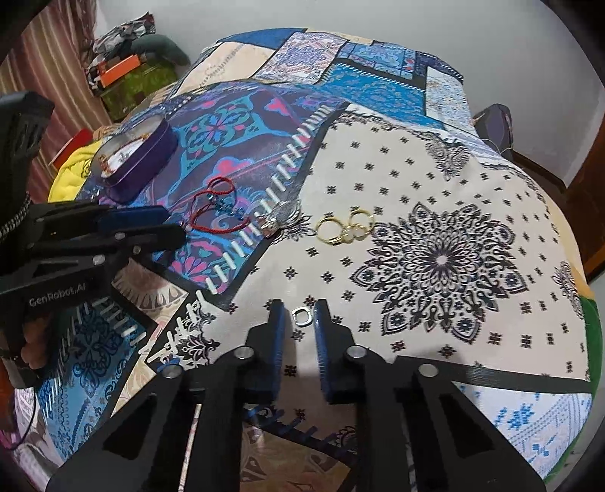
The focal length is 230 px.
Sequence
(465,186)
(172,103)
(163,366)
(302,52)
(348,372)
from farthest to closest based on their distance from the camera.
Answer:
(302,52) → (172,103) → (465,186) → (163,366) → (348,372)

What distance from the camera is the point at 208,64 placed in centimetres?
43.4

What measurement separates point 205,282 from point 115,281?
3.01 inches

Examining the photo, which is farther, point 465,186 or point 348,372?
point 465,186

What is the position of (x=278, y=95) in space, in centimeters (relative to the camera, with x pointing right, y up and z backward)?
(-1.9, 17.0, -21.6)

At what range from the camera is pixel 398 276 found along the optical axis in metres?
0.119

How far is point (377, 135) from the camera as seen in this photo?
17.0 centimetres

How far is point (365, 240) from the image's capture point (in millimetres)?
146

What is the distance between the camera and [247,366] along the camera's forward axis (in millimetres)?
72

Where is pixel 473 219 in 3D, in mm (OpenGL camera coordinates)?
(114, 20, -115)

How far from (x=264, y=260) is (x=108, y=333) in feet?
0.390

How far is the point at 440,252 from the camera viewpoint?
116 millimetres

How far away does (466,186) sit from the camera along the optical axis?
140 millimetres

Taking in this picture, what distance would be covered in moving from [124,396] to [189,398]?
7.4cm

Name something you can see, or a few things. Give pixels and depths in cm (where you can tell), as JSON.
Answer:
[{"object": "yellow cloth", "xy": [72, 170]}, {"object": "small silver charm", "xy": [278, 216], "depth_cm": 16.1}, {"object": "small square silver ring", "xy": [301, 316]}]

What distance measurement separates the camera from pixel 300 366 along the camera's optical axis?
0.103 metres

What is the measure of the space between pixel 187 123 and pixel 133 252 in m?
0.181

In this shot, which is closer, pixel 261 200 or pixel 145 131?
pixel 261 200
